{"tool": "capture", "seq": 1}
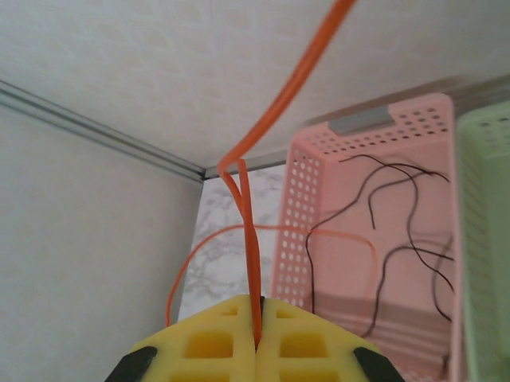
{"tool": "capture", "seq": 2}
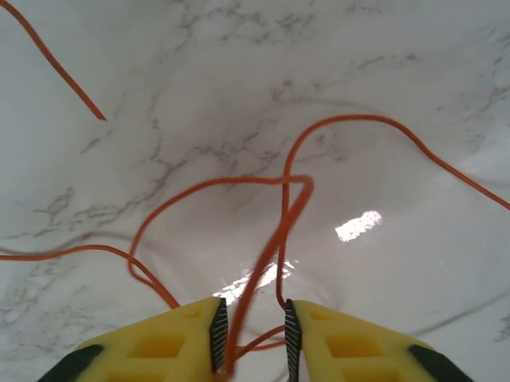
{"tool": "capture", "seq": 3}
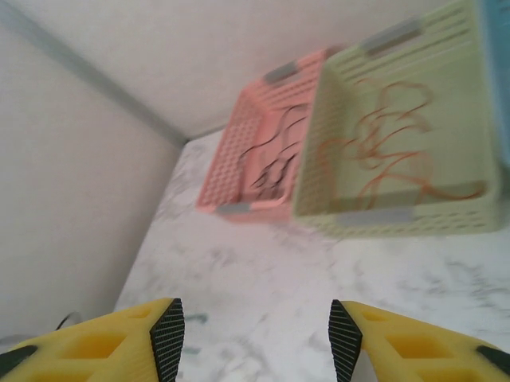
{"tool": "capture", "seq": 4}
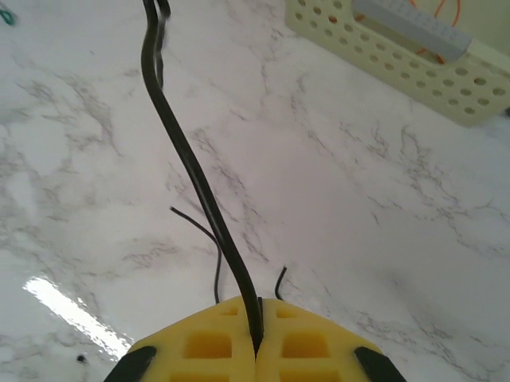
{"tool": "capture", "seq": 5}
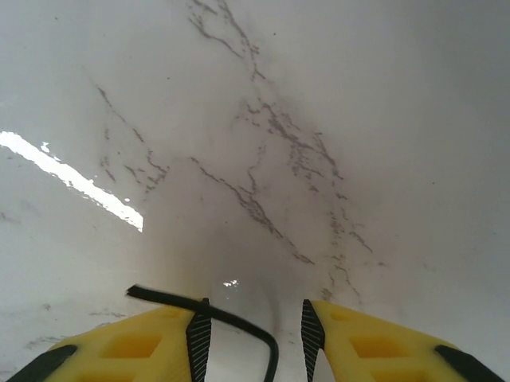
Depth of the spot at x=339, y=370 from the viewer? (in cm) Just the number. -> 6.2
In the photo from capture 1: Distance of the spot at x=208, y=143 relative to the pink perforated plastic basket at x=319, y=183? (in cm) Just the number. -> 25.0
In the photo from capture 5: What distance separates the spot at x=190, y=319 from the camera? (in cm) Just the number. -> 7.9
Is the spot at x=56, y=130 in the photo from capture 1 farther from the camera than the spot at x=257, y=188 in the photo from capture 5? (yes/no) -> Yes
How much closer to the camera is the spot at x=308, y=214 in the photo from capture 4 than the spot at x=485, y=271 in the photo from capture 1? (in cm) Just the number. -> 4.7
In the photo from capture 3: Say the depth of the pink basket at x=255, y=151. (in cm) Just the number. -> 65.3
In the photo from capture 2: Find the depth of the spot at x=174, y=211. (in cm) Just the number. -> 11.6
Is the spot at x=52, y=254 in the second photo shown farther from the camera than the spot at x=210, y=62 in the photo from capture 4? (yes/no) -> No
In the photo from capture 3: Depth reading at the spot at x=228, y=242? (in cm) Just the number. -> 57.5
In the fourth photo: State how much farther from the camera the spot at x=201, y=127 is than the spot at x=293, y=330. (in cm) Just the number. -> 19.8
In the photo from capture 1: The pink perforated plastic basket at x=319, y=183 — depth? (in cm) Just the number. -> 48.2
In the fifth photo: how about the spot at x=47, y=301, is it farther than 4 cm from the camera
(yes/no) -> Yes
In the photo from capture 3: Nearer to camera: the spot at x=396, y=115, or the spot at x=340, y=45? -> spot at x=396, y=115
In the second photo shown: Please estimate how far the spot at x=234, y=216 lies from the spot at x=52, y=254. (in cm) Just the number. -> 7.1
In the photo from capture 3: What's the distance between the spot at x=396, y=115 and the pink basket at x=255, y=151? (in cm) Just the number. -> 28.7
